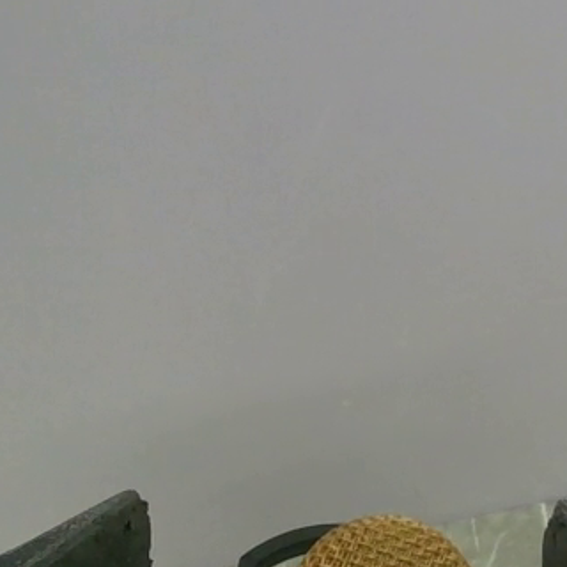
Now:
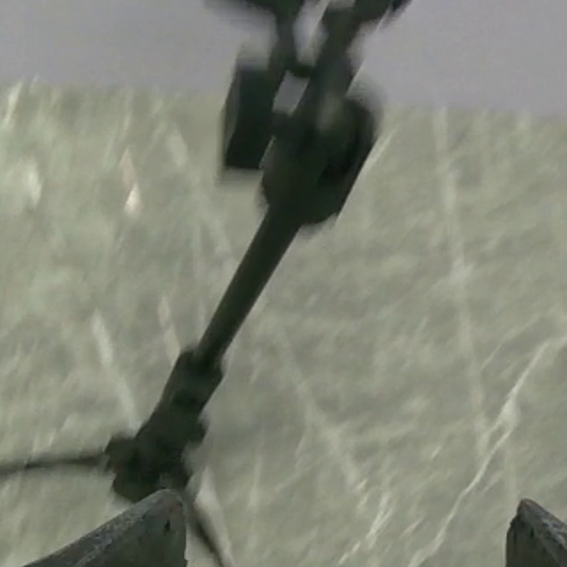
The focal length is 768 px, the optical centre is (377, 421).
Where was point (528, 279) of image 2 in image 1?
out of view
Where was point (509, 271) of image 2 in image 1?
out of view
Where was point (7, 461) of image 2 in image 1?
out of view
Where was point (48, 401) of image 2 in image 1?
out of view
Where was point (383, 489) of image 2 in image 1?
out of view
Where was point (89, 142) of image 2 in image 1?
out of view
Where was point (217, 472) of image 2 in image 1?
out of view
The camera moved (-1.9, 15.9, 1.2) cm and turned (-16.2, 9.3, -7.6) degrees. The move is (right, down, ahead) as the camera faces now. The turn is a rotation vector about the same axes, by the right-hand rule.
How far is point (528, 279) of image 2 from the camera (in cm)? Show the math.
Match in image 1: out of view, so can't triangulate
Depth ≈ 62.0 cm
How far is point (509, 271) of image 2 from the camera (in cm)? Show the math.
Match in image 1: out of view, so can't triangulate
Depth ≈ 61.3 cm
